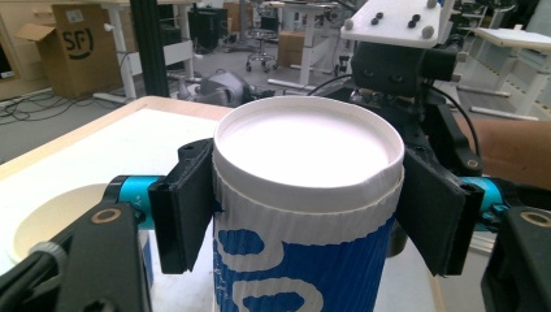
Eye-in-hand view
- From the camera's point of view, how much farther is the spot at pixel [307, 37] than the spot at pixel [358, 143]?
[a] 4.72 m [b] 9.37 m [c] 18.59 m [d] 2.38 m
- d
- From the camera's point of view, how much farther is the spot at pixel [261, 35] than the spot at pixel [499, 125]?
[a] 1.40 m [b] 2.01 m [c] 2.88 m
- c
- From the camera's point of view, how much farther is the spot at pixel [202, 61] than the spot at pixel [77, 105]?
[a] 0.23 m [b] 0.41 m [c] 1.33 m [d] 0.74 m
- c
